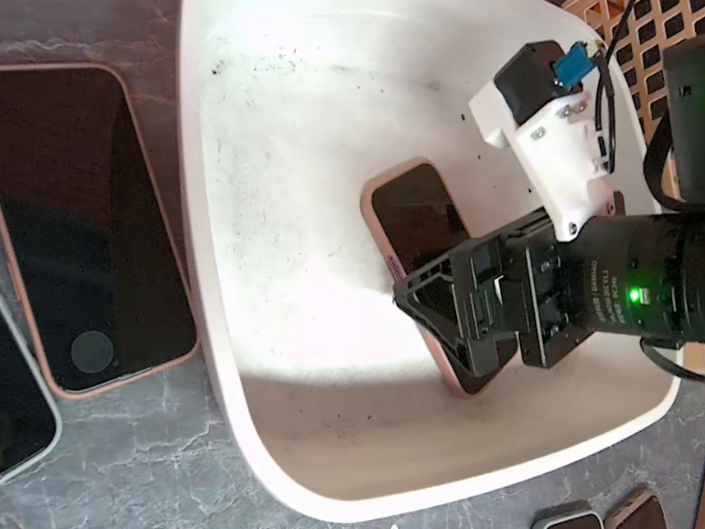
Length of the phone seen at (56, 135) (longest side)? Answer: close to 15.0cm
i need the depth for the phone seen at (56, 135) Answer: 26.7cm.
